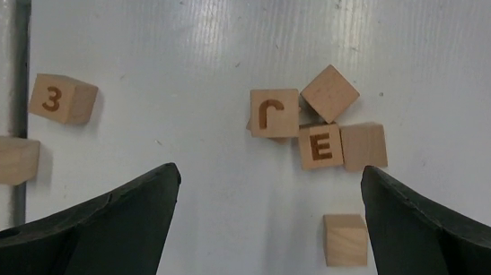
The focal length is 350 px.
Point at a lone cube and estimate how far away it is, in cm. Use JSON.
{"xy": [346, 241], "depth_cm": 25.3}
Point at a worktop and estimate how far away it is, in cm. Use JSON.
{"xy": [167, 23], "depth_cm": 27.1}
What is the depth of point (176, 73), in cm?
27.5
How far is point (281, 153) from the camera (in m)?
0.278
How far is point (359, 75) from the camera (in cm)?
26.9
